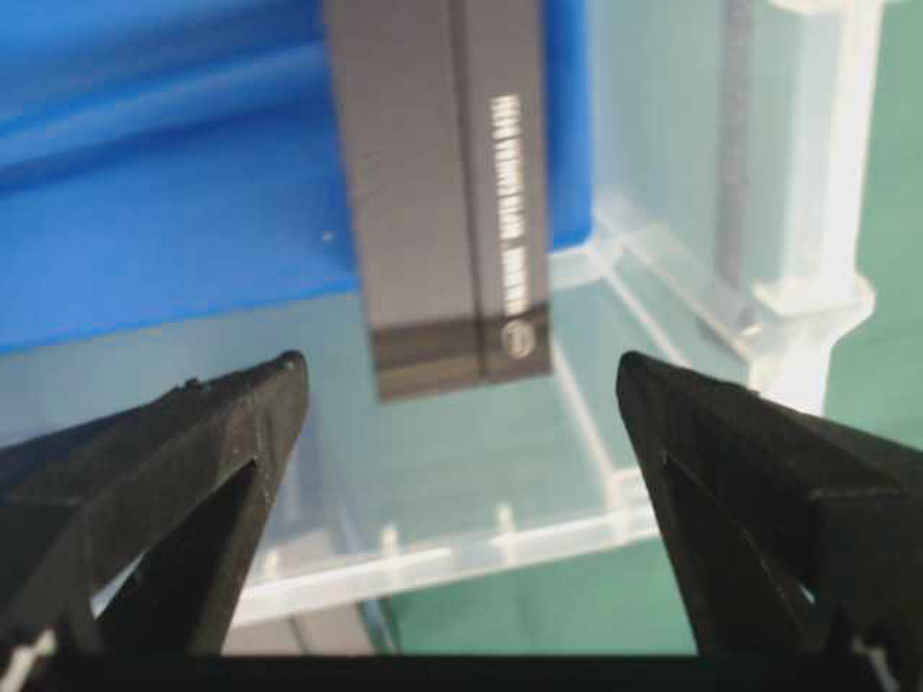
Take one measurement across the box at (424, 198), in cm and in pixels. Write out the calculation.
Physical size ≈ 5.1 cm
Endpoints: (347, 200), (545, 196)
Size in the image = √((545 - 347)² + (200 - 196)²) = 198 px
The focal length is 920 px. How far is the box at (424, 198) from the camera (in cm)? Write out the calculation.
Depth = focal length × physical size / size in the image = 920 × 5.1 / 198 = 23.7 cm
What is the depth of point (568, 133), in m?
0.321
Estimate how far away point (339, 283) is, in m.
0.340
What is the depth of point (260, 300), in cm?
33.6
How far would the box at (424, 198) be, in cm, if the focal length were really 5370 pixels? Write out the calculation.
Depth = focal length × physical size / size in the image = 5370 × 5.1 / 198 = 138.3 cm
